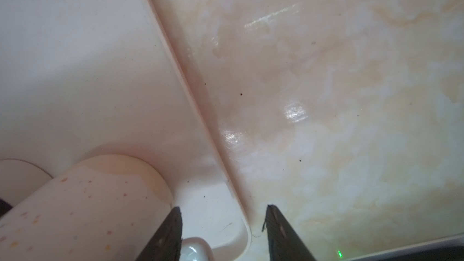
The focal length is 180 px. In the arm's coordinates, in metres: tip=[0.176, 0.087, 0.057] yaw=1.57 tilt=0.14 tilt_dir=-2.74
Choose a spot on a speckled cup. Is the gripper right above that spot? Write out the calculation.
Speckled cup: at (77, 232)
Where the gripper would land: (226, 164)
Gap right in the picture ≈ -0.068 m
Gap up in the picture ≈ 0.002 m
Picture right, in the arm's axes = (cos(yaw), sin(yaw)) = (cos(1.57), sin(1.57)) = (0.001, 1.000)
Picture up, in the arm's axes = (-sin(yaw), cos(yaw)) = (-1.000, 0.001)
Move = gap right × picture right + gap up × picture up = -0.068 × (0.001, 1.000) + 0.002 × (-1.000, 0.001) = (-0.002, -0.068) m
Goal = tip + move = (0.176, 0.087) + (-0.002, -0.068) = (0.174, 0.019) m
Distance to move = √((-0.002)² + (-0.068)²) = 0.068 m
Lined up (within 0.02 m)? 0.068 ≥ 0.02, so no
